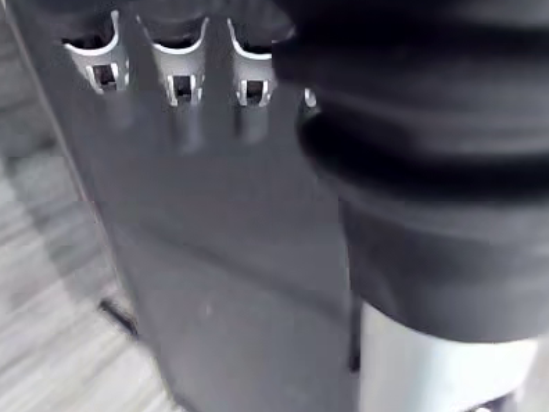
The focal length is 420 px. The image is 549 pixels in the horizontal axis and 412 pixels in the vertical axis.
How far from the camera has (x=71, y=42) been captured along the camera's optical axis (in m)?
0.116

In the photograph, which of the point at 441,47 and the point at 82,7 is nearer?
the point at 441,47

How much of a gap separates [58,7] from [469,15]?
0.068 m

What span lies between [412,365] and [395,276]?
0.023 meters

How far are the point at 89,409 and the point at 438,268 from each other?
93.6cm

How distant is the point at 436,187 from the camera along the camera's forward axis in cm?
5.6

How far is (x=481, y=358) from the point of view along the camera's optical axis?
7.6 cm

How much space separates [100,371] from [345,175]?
90.0 centimetres

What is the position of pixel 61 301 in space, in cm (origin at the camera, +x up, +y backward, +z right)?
(-17.2, -71.7, -38.2)

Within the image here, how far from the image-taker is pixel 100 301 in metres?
0.786

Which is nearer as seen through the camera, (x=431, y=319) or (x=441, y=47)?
(x=441, y=47)

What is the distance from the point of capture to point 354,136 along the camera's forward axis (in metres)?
0.063

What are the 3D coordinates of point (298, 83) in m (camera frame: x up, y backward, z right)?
(0.019, -0.066, 0.004)

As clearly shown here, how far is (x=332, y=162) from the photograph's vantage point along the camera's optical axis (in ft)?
0.217

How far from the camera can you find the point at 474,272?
0.215 ft

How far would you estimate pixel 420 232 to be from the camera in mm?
64
